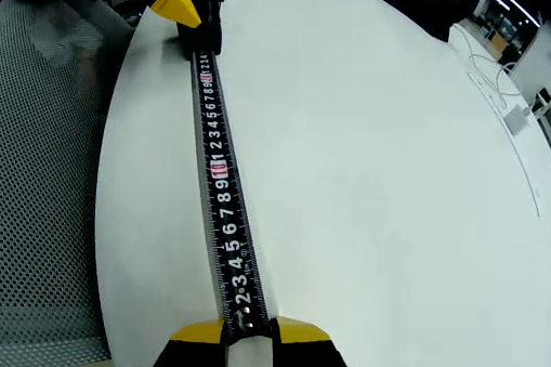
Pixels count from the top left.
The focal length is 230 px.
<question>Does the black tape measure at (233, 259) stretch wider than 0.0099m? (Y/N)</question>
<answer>Y</answer>
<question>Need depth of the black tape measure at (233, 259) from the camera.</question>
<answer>5.1in</answer>
